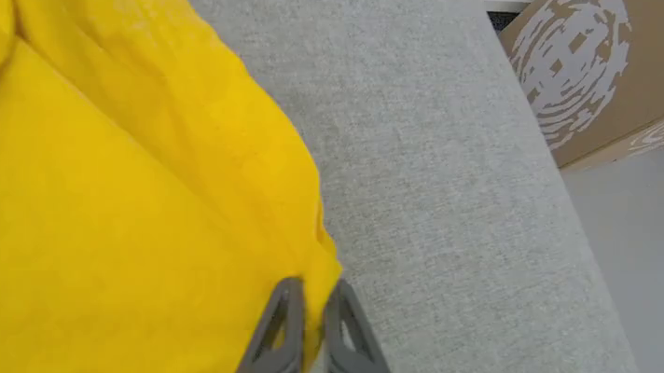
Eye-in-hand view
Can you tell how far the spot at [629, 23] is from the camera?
56.2 cm

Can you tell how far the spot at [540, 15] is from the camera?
66.2 cm

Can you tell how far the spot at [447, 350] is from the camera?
14.2 cm

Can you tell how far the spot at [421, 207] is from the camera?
15.6 cm

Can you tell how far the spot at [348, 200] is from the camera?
14.3 cm

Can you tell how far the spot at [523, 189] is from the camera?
18.8 cm

